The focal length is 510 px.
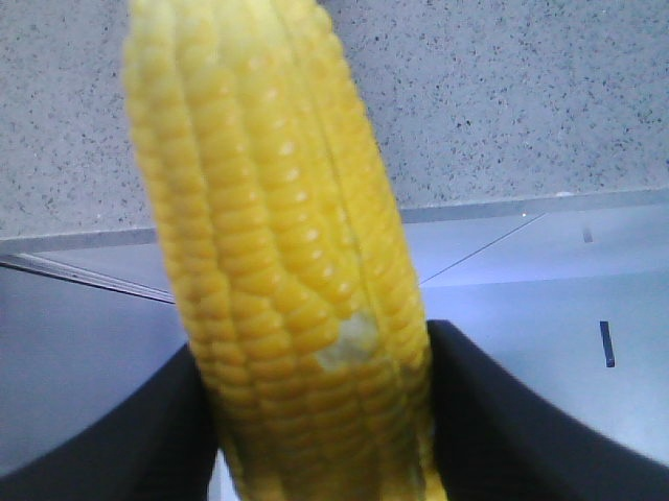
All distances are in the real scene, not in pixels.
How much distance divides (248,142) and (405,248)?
37mm

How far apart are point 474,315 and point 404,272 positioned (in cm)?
103.9

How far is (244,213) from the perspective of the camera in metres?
0.082

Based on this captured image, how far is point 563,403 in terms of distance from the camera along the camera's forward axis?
1.051 m

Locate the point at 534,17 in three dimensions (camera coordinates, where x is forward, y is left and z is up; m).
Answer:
(0.314, -0.129, 0.129)

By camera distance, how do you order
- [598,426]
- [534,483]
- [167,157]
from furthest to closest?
[598,426] > [167,157] > [534,483]

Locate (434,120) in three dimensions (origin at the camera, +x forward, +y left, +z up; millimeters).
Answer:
(300, -65, 63)

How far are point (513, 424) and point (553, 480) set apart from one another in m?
0.014

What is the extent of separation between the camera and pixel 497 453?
70 millimetres

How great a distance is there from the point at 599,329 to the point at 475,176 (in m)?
0.954

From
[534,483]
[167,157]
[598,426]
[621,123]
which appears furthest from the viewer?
[598,426]

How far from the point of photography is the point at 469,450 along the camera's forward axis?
0.231 feet

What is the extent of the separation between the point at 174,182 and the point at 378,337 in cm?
4.3

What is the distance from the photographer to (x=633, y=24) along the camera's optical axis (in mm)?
311

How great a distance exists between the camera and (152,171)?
85 millimetres

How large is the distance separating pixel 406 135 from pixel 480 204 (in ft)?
0.189

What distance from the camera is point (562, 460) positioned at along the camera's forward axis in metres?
0.066

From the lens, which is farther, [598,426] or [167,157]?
[598,426]

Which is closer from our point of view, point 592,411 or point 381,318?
point 381,318

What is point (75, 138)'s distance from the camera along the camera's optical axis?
0.306 meters

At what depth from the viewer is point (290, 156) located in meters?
0.082

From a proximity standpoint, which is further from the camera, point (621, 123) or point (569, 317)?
point (569, 317)

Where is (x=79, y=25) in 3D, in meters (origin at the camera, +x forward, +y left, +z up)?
(0.321, 0.150, 0.126)
